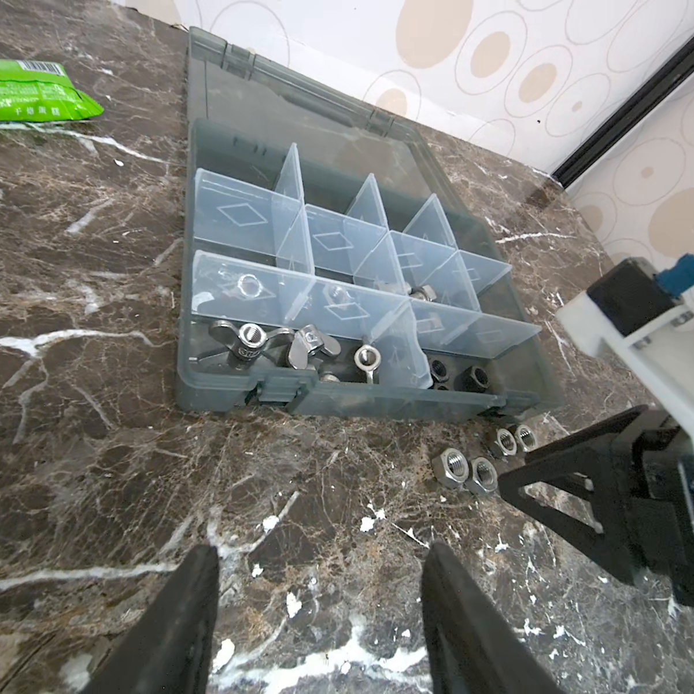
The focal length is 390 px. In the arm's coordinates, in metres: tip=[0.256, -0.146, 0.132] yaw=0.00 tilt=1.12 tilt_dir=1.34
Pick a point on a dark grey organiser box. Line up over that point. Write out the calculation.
Dark grey organiser box: at (516, 399)
Where the gripper would land: (202, 603)
Error right in the image ≈ 0.201 m
Error up in the image ≈ 0.122 m
Image right, in the arm's axes = (cos(yaw), sin(yaw)) = (cos(0.00), sin(0.00)) = (1.000, 0.000)
Image up, in the arm's axes = (-sin(yaw), cos(yaw)) = (0.000, 1.000)
Move = error right · image right + error up · image up = 0.201 · (1.000, 0.000) + 0.122 · (0.000, 1.000) = (0.201, 0.122) m
New position = tip + move = (0.256, -0.146) + (0.201, 0.122) = (0.457, -0.024) m
Length of the move = √(0.201² + 0.122²) = 0.235 m
Lined up before the move (within 0.02 m)? 0.235 ≥ 0.02, so no
